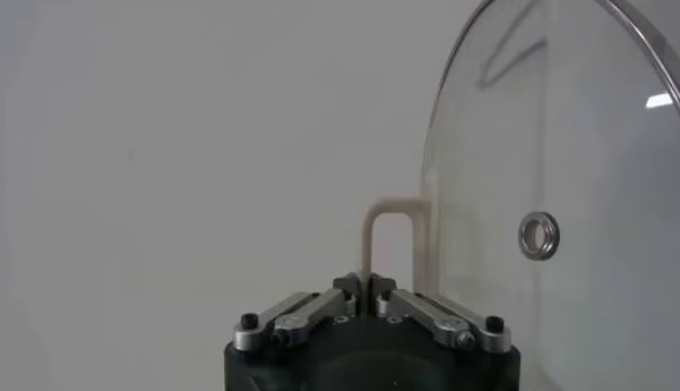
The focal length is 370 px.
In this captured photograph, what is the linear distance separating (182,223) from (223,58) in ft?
0.838

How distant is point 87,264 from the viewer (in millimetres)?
575

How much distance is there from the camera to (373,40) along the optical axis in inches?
21.38

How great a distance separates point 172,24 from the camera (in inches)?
21.97

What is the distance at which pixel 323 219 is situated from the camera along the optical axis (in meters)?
0.548

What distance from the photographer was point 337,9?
546 mm

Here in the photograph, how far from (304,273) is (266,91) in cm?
27.5

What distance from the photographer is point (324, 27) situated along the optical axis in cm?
54.7

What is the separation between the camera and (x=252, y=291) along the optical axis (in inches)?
21.89

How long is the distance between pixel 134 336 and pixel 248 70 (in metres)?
0.441

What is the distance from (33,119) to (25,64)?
0.086 m

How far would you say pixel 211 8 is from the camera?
0.555m

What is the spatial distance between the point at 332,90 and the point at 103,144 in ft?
1.184

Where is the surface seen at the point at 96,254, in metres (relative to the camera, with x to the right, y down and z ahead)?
(-0.377, 0.091, 0.573)

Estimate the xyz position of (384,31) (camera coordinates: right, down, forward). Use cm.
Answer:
(6.5, -24.0, 54.3)

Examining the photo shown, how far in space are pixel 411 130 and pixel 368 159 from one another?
75 millimetres

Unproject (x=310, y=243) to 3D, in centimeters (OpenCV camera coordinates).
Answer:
(-4.3, 7.0, 55.0)

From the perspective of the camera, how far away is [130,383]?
0.574 metres
